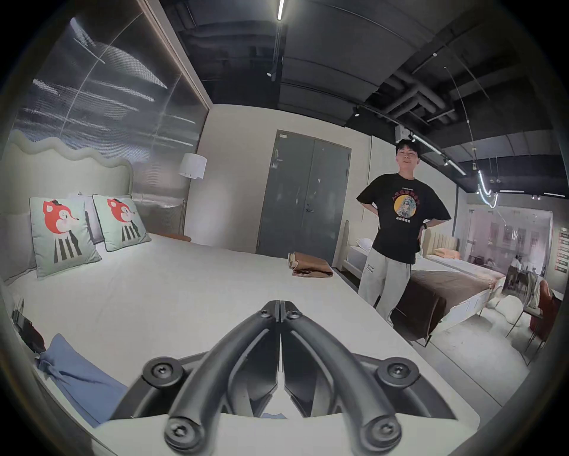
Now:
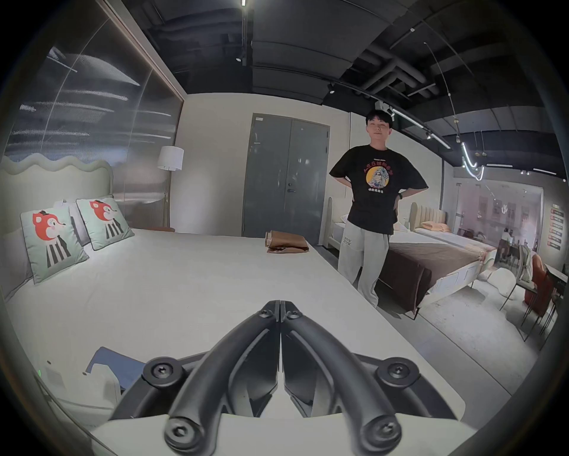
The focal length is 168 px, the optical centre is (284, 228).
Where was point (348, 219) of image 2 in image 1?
[373, 246]
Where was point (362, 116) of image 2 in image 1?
[383, 140]
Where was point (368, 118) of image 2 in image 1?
[398, 147]
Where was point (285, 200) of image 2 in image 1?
[302, 219]
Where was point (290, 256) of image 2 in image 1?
[315, 279]
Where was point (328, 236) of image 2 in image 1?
[343, 259]
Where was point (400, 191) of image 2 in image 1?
[425, 221]
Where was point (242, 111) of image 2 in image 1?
[266, 126]
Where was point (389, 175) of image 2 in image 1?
[417, 204]
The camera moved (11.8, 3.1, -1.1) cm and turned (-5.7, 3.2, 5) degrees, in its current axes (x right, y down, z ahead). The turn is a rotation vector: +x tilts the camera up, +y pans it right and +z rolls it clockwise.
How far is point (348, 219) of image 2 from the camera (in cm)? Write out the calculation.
In image 1: (373, 246)
Lens distortion: too large to triangulate
Depth by eye ≈ 116.3 cm
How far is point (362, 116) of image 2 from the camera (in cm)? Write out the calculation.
In image 1: (383, 140)
Lens distortion: too large to triangulate
Depth by eye ≈ 280.5 cm
